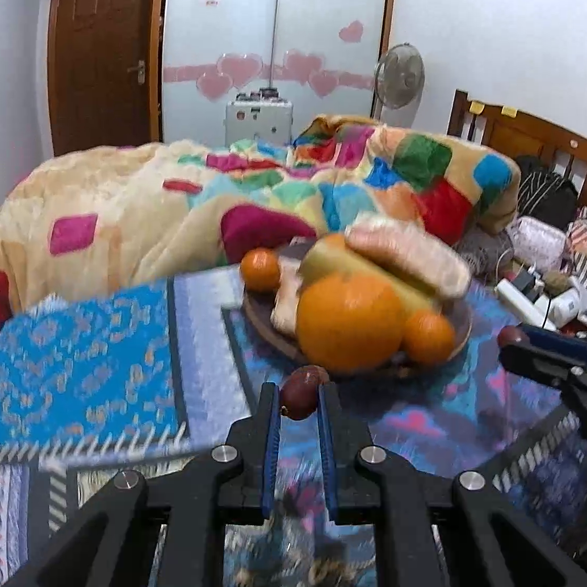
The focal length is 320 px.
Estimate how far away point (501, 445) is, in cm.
17.1
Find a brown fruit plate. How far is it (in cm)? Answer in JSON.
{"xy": [257, 305], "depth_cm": 24.6}
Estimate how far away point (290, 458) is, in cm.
16.8
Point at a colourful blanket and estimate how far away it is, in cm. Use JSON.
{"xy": [97, 222], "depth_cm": 44.1}
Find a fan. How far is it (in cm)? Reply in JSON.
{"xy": [399, 71], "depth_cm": 134.8}
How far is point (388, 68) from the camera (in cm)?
131.5
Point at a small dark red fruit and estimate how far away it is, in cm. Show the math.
Position in the image: (298, 395)
Endpoints: (289, 417), (312, 365)
Size in pixels = sqrt((312 - 289)^2 + (417 - 365)^2) = 57 px
Physical size ≈ 2.3 cm
Distance = focal length * physical size / size in pixels = 320 * 2.3 / 57 = 12.9 cm
